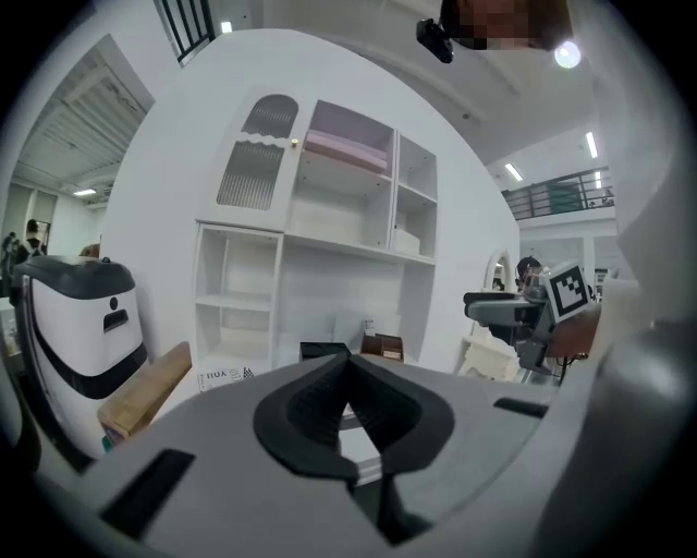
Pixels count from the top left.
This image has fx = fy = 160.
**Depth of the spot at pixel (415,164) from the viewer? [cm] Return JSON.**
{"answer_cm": 86.1}

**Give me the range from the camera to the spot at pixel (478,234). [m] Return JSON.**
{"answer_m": 1.217}

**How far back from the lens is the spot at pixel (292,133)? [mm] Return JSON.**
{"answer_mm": 477}

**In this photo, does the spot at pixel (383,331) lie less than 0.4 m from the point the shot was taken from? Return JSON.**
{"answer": false}

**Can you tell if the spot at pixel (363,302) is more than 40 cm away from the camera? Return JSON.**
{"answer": true}

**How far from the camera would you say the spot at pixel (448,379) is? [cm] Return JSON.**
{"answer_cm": 6.7}

